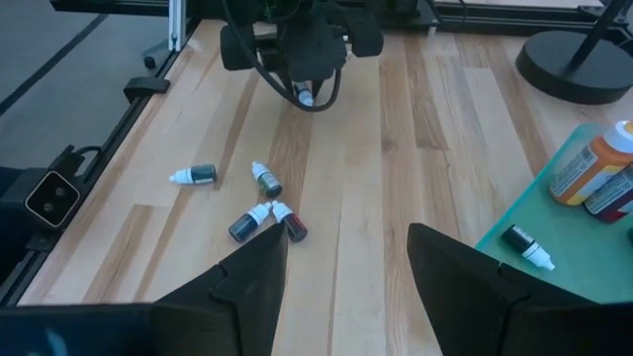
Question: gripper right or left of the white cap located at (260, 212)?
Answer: right

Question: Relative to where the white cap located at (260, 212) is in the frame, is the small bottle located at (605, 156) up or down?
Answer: up

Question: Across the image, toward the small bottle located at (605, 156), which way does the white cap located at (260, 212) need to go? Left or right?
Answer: right

